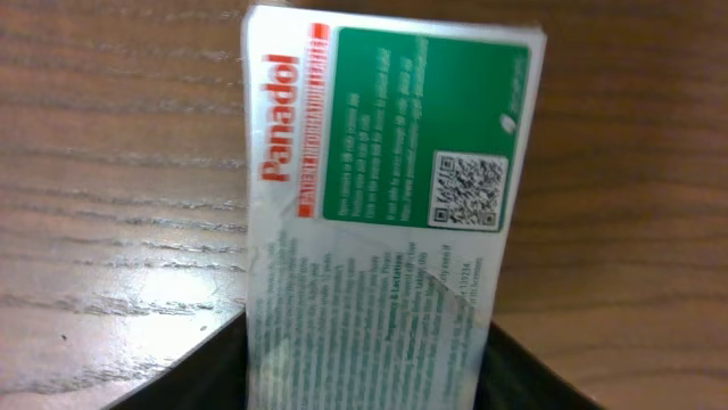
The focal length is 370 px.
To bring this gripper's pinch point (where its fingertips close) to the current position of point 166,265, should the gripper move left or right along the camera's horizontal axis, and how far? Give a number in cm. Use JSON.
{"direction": "left", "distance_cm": 5.1}

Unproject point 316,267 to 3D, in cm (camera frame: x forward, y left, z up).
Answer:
(6.7, 0.8, -1.2)

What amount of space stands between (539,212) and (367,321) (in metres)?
0.059

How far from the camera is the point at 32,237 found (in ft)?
0.304

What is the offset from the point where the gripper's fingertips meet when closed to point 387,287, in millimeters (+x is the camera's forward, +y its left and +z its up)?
(-27, -5, 19)

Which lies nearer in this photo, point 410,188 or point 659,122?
point 410,188

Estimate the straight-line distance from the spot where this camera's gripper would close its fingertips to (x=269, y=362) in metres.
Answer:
0.029

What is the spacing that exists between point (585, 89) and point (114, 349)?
0.142 meters

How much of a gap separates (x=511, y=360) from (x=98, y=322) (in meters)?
0.103

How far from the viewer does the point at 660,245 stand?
0.337ft

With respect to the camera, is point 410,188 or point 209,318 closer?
point 410,188

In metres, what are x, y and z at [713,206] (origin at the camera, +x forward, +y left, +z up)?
(0.101, -0.098, -0.001)

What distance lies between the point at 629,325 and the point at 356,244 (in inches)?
3.71

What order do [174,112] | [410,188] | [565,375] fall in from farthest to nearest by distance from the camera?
[565,375] > [174,112] > [410,188]

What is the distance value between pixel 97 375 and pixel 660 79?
170 millimetres

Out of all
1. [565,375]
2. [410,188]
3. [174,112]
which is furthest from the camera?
[565,375]

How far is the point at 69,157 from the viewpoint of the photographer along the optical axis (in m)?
0.089

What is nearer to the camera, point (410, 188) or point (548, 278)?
point (410, 188)

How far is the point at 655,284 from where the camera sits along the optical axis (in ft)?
0.345

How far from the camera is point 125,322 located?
0.325 ft

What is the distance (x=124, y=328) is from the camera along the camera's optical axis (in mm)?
99

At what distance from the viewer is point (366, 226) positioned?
6.6 centimetres

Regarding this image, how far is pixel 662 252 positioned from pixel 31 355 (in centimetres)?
17.7

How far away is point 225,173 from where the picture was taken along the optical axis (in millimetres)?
92

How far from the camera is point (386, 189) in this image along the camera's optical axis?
65 millimetres

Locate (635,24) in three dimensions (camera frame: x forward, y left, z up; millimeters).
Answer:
(90, -68, 44)
